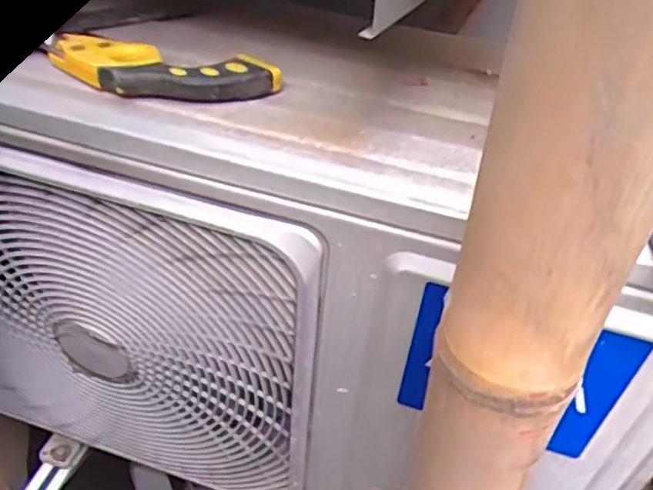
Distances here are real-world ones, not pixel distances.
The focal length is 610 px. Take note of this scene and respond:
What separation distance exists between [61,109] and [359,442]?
15.51 inches

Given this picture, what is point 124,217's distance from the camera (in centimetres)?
45.3

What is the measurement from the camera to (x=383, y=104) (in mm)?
459

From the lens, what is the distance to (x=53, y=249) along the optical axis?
0.511 m

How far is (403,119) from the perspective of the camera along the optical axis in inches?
17.63

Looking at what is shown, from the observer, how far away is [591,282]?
218 millimetres

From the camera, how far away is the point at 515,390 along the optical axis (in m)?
0.259

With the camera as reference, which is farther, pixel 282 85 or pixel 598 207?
pixel 282 85

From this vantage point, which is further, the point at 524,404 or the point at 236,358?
the point at 236,358

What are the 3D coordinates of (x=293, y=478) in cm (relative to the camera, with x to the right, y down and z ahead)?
(-3.6, 25.4, 66.1)

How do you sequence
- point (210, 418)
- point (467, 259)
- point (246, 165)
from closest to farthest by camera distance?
point (467, 259), point (246, 165), point (210, 418)

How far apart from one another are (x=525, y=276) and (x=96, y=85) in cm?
34.4

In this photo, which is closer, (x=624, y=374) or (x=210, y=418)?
(x=624, y=374)

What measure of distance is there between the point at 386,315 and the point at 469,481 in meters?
0.143

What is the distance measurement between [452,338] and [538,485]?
323 mm

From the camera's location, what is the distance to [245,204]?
0.420 metres

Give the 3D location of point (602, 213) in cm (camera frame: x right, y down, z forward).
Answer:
(8.9, -1.0, 19.6)

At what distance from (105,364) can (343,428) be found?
243 millimetres

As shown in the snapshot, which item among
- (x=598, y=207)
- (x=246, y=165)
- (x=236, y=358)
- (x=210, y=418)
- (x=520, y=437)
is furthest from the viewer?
(x=210, y=418)

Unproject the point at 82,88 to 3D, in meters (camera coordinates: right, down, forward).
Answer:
(-0.177, -0.113, 0.440)

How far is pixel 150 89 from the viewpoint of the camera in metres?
0.424

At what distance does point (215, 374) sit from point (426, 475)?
0.894ft

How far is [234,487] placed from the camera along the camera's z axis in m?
0.711
